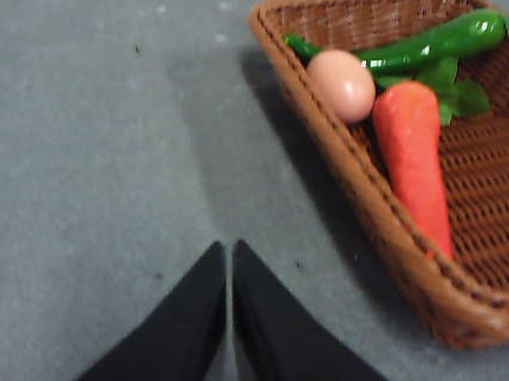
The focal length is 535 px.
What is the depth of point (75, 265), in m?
0.289
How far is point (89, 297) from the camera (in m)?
0.273
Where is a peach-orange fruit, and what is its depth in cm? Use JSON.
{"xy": [339, 85], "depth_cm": 35.3}
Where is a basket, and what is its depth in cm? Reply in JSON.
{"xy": [363, 185], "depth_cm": 25.1}
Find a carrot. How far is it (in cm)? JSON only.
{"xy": [416, 159], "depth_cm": 30.1}
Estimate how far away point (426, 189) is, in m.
0.285
